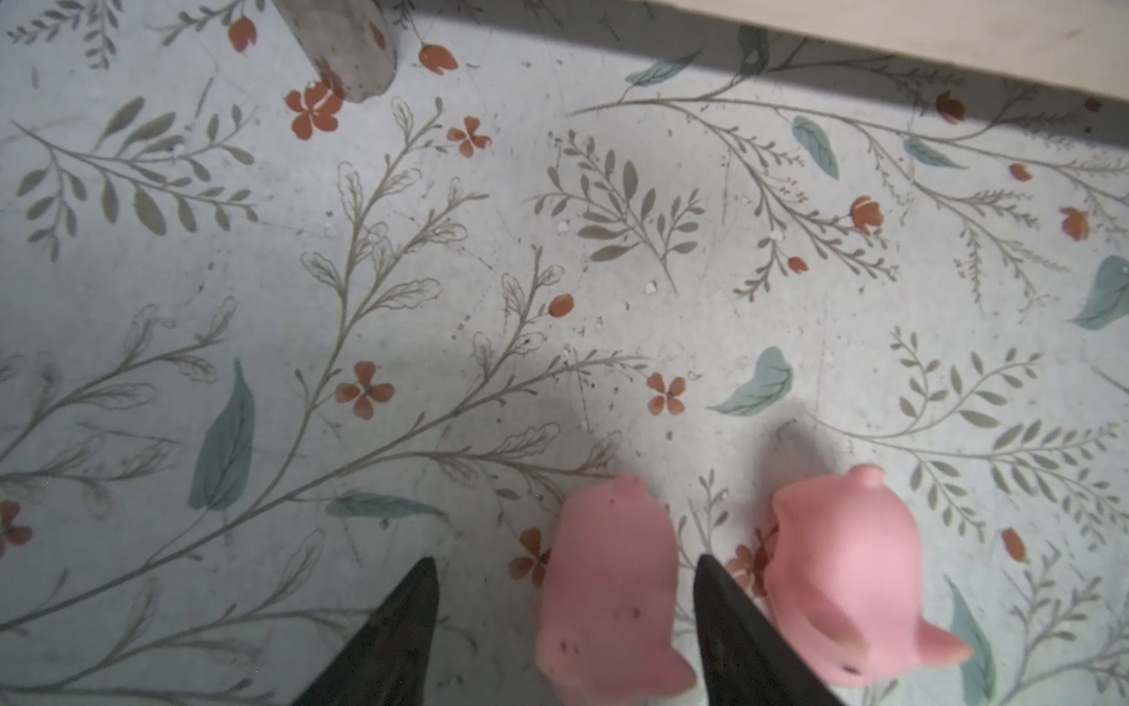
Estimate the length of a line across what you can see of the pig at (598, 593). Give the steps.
Physical size: about 3.0 cm
Opposite edges: (540, 602), (677, 583)
Size in pixels = sqrt((677 - 540)^2 + (602 - 583)^2) = 138 px
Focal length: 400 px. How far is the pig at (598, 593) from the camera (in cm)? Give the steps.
Distance from the camera = focal length * physical size / size in pixels = 400 * 3.0 / 138 = 8.7 cm
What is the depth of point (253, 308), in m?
0.107
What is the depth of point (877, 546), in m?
0.089
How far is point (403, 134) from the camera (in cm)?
11.8
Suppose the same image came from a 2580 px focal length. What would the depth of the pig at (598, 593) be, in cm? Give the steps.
Distance from the camera = focal length * physical size / size in pixels = 2580 * 3.0 / 138 = 56.1 cm
